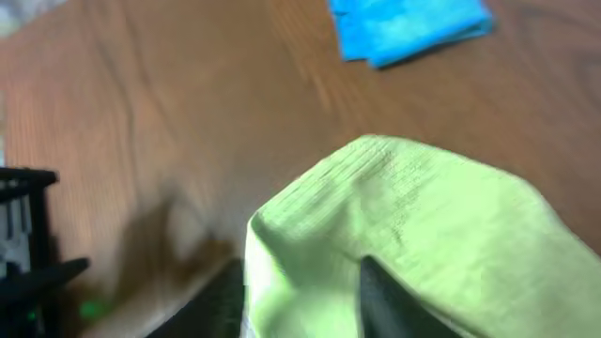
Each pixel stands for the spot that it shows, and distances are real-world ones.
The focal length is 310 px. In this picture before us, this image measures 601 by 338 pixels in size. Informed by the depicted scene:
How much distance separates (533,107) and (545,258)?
153mm

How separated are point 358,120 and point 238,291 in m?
0.286

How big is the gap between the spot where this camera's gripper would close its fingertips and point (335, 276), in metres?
0.189

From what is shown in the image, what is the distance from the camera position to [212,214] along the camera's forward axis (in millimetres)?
347

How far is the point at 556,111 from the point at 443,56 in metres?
0.124

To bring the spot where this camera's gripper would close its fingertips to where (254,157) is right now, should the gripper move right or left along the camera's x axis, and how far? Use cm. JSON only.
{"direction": "left", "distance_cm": 5.0}

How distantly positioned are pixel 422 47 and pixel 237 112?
0.753 ft

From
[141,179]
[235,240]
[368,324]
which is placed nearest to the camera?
[368,324]

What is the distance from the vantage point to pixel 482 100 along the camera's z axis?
0.320m

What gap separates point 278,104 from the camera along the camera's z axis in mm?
377

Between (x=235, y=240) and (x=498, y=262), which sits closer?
(x=498, y=262)

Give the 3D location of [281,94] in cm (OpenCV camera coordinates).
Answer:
(-2.1, -9.2, 38.2)

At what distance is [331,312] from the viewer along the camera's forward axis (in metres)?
0.256

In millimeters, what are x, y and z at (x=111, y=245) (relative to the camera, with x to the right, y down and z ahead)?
(-225, 94, 365)

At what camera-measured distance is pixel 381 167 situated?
0.287m

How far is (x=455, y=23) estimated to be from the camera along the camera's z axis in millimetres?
328

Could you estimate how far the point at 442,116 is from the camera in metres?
0.324

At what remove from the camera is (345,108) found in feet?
1.162

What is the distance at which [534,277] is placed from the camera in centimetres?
24.1

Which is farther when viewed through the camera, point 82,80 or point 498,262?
point 82,80

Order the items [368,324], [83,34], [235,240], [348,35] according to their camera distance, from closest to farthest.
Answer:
[368,324], [235,240], [348,35], [83,34]

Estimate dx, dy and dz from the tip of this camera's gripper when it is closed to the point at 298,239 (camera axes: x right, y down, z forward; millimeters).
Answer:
(1, 31, 185)

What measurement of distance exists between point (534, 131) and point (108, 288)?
0.486 meters

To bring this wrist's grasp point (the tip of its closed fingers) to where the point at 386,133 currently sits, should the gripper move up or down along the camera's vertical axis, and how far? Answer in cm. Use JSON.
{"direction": "up", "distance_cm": 7.2}

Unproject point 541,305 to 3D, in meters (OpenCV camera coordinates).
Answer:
(0.191, 0.108, 0.236)

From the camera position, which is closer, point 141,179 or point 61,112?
point 141,179

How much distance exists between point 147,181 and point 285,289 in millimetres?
234
